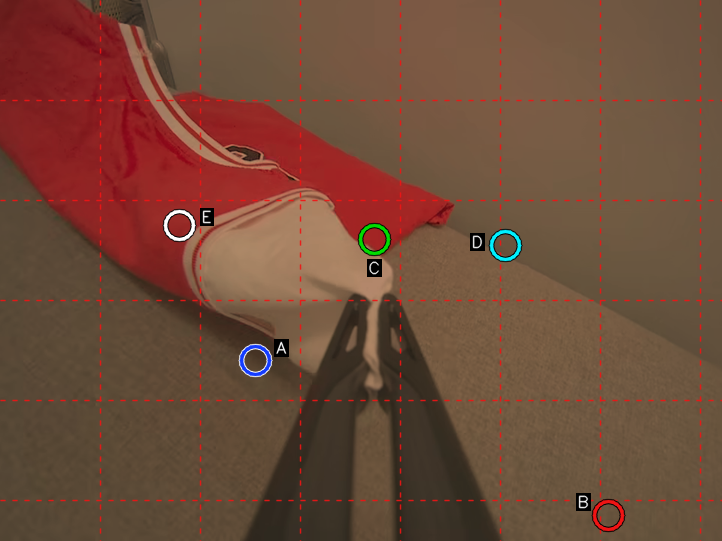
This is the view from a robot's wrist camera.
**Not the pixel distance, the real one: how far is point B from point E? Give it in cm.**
Point B and point E sit about 28.0cm from each other.

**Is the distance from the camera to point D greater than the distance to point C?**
yes

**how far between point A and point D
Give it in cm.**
distance from point A to point D is roughly 39.8cm

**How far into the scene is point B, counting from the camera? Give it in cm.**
The depth of point B is 20.5cm.

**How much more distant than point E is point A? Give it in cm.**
The depth of point A minus the depth of point E comes out to 5.3cm.

